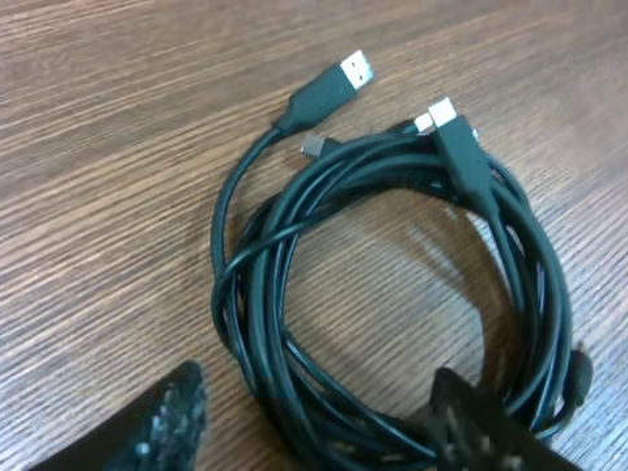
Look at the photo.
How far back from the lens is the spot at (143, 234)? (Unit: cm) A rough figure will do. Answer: 14
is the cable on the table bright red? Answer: No, the cable is black.
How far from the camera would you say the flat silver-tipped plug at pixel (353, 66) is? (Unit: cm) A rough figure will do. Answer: 17
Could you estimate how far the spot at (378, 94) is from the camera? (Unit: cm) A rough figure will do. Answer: 18
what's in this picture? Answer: A coiled black cable with silver-tipped connectors lies on a brown wood-grain surface, with blurry dark gripper fingers at the bottom edge.
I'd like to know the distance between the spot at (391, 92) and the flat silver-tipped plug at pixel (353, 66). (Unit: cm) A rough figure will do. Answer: 2
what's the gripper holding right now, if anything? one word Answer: Nothing
